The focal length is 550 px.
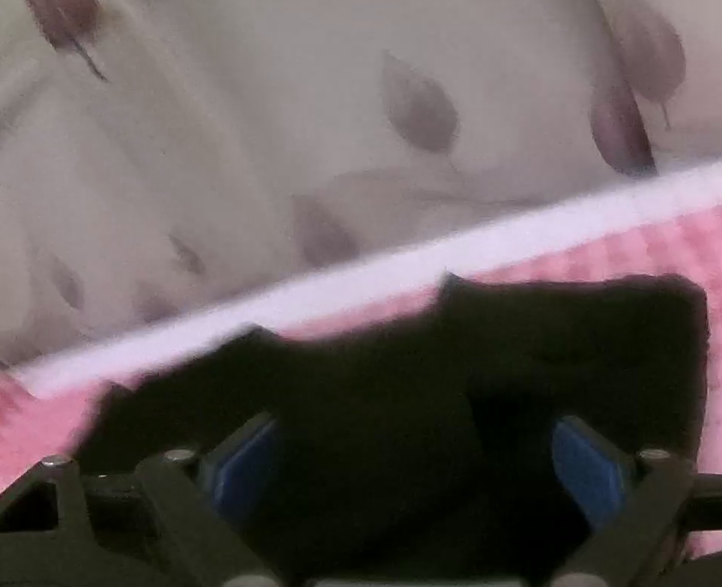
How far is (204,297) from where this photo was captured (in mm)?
581

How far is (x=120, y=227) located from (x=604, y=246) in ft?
1.59

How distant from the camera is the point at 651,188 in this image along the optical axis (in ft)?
1.20

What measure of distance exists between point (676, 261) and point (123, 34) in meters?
0.46

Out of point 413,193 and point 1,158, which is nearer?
point 413,193

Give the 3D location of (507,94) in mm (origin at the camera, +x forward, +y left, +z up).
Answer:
(379, -105, 146)

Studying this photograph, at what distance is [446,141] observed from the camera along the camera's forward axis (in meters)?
0.41

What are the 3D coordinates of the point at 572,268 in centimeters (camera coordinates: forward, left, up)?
(32.9, -13.1, 1.5)

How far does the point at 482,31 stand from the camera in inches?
14.09

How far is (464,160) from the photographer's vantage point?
0.42 meters

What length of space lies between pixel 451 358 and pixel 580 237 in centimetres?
13.7

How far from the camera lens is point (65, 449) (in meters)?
0.46

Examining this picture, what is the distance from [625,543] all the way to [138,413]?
416mm

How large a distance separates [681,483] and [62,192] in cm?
64.5

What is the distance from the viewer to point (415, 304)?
388 mm

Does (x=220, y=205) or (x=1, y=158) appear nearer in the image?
(x=220, y=205)

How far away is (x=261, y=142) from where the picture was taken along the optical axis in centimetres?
46.2

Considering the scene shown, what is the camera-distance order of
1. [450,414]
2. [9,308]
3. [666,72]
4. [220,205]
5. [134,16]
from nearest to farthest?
[450,414] < [666,72] < [134,16] < [220,205] < [9,308]

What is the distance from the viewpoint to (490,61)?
0.37 meters

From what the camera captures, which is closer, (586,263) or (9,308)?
(586,263)

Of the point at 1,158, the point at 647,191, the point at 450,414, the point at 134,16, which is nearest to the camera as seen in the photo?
the point at 450,414

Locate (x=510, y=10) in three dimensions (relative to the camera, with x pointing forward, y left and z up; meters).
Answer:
(0.343, -0.100, 0.197)

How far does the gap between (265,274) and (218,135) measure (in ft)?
0.46
